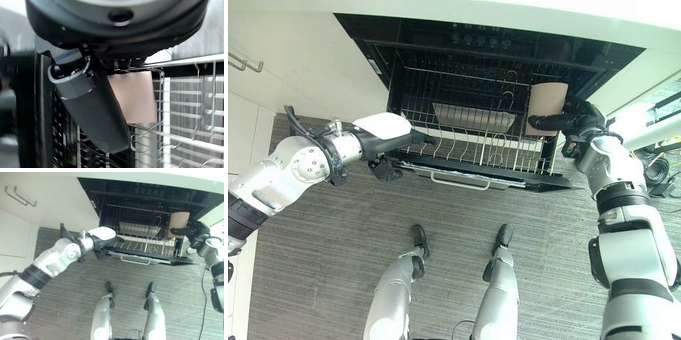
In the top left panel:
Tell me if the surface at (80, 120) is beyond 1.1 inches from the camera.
yes

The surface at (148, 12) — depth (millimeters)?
approx. 40 millimeters

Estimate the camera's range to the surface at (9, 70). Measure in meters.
approx. 0.109 meters

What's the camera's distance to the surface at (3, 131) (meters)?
approx. 0.109 meters

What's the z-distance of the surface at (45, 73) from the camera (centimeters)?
approx. 13.0 centimeters

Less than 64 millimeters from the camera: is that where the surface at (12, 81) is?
no

